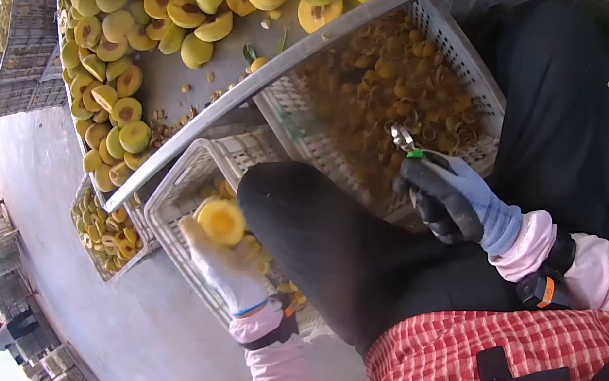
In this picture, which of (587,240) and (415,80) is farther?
(415,80)

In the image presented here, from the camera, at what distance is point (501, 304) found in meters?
0.25

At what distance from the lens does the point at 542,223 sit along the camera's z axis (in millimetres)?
228

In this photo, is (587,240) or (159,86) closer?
(587,240)

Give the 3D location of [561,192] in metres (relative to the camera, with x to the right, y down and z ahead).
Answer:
(0.269, 0.007, 0.230)

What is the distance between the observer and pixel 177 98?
1.453 ft

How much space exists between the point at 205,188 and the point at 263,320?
63.8 centimetres

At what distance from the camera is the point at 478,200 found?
251 millimetres

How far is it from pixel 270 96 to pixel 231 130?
0.591ft

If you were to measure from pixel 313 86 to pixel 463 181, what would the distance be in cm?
53.7

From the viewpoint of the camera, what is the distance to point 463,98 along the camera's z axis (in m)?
0.57

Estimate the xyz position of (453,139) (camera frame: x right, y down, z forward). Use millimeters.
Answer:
(334, -113, 610)

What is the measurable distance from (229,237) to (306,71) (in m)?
0.53

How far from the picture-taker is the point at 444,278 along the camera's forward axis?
325mm

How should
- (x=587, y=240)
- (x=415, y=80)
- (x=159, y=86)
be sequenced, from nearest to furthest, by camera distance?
(x=587, y=240), (x=159, y=86), (x=415, y=80)

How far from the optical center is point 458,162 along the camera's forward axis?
0.936 feet

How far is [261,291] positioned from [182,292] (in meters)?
1.02

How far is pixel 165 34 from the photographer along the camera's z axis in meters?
0.36

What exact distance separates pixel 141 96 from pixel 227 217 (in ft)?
1.03

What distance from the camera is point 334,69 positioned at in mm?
676

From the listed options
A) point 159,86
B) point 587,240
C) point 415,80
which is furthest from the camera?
point 415,80

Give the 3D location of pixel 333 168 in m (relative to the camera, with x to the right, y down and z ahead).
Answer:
(0.061, -0.046, 0.632)
